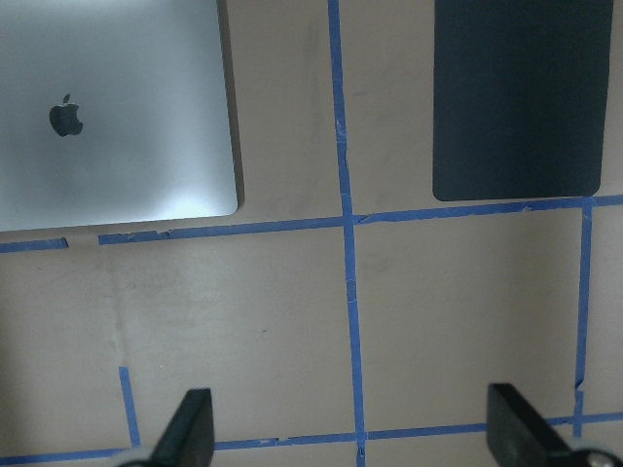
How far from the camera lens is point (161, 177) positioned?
43.6cm

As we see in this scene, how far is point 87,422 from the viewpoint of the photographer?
19.45 inches

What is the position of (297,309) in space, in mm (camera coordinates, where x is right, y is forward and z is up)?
(-17, 470, -79)

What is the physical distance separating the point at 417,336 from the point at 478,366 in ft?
0.25

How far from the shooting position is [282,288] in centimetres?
46.5

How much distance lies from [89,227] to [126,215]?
4.4cm

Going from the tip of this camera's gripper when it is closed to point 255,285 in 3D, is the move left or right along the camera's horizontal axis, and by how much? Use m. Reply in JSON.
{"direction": "left", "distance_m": 0.071}

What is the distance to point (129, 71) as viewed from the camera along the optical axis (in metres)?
0.42

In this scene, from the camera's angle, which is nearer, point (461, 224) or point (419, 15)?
point (419, 15)

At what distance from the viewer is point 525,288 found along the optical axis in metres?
0.47

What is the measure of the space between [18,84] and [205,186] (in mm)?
195

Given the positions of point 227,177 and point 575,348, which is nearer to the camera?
point 227,177

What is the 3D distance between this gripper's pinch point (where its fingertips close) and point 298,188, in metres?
0.30

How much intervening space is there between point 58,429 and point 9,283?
171mm

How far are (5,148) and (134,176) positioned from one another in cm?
12.5

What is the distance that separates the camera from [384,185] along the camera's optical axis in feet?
1.46

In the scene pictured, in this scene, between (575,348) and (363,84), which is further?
(575,348)

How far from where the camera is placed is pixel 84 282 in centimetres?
46.4

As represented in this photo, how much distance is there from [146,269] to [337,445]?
0.28 m

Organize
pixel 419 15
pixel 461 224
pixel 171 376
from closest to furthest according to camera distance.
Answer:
1. pixel 419 15
2. pixel 461 224
3. pixel 171 376

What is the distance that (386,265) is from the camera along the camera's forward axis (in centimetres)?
46.0

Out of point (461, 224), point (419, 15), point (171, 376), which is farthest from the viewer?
point (171, 376)

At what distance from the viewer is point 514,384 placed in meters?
0.49

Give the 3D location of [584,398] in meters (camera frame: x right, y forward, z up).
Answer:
(0.295, 0.490, -0.180)

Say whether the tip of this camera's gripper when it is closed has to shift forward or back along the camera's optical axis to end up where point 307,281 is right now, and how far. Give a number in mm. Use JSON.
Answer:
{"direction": "forward", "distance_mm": 303}

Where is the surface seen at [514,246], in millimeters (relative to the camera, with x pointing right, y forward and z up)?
(203, 456, -13)

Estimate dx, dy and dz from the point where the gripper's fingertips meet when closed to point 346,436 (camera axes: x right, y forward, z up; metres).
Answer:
(0.024, 0.338, -0.166)
